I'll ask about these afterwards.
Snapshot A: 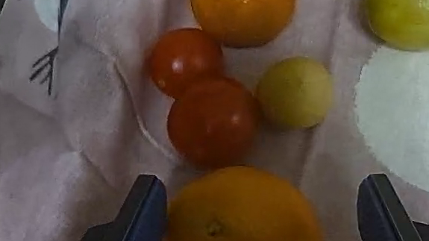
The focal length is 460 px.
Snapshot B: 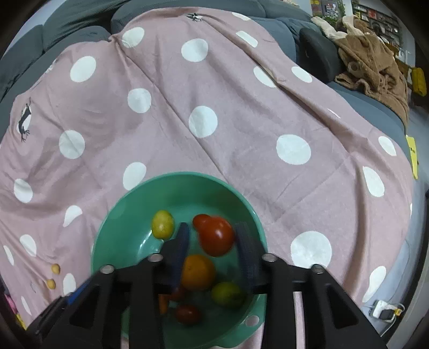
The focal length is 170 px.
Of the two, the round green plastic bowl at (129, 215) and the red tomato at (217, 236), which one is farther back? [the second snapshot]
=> When the round green plastic bowl at (129, 215) and the red tomato at (217, 236) are compared by camera distance, the farther is the round green plastic bowl.
